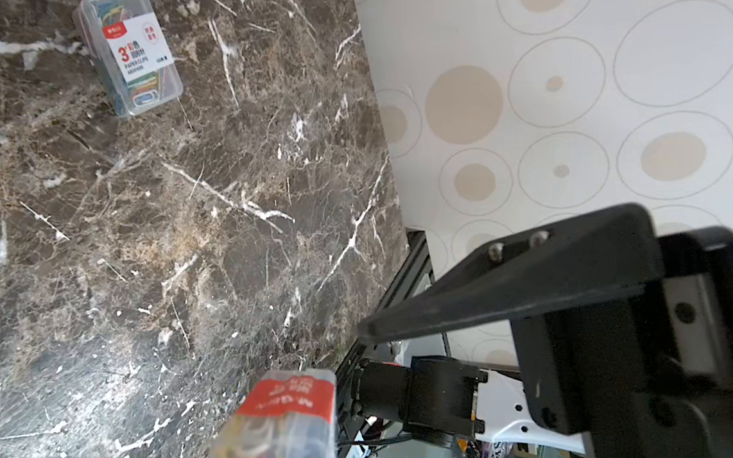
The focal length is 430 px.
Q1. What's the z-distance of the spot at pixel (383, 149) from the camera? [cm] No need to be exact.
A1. The z-distance from the camera to the spot at pixel (383, 149) is 67 centimetres.

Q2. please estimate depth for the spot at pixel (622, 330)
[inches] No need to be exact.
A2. From the lens, the spot at pixel (622, 330) is about 6 inches away.

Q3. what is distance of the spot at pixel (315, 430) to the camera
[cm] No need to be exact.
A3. The camera sees the spot at pixel (315, 430) at a depth of 9 centimetres.

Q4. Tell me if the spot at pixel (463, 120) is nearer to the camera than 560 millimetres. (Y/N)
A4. N.

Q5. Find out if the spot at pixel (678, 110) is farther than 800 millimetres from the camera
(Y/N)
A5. N.

